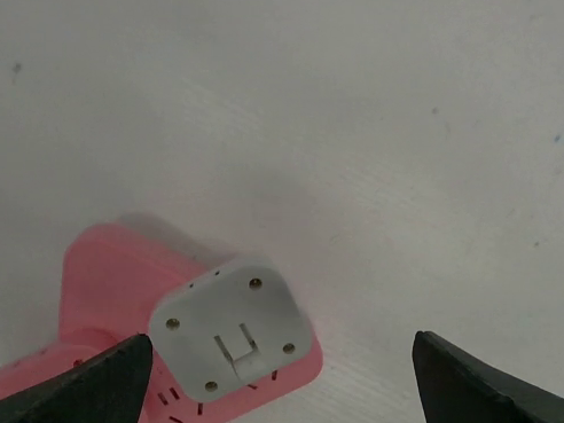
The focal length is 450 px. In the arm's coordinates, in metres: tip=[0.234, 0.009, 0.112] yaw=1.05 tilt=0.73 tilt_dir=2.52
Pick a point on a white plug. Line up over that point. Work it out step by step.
White plug: at (233, 326)
Going straight down, the gripper lands at: (277, 306)
Error right in the image ~ -0.019 m
Error up in the image ~ -0.009 m
Image right, in the arm's axes = (cos(yaw), sin(yaw)) = (cos(1.05), sin(1.05)) = (0.498, 0.867)
Image up, in the arm's axes = (-sin(yaw), cos(yaw)) = (-0.867, 0.498)
Move = error right * image right + error up * image up = -0.019 * (0.498, 0.867) + (-0.009) * (-0.867, 0.498) = (-0.002, -0.021) m
New position = tip + move = (0.234, 0.009) + (-0.002, -0.021) = (0.232, -0.012) m
Distance to move = sqrt((-0.002)**2 + (-0.021)**2) = 0.021 m
Lined up before the move (within 0.02 m)? 0.021 >= 0.02, so no
